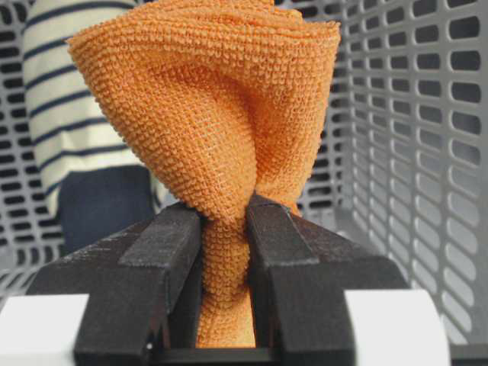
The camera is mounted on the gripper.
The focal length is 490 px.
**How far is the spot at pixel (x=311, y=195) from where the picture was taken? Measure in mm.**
Estimated at 482 millimeters.

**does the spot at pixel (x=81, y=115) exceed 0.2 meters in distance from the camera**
Yep.

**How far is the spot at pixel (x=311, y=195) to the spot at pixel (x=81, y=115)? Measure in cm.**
About 24.2 centimeters, straight-line.

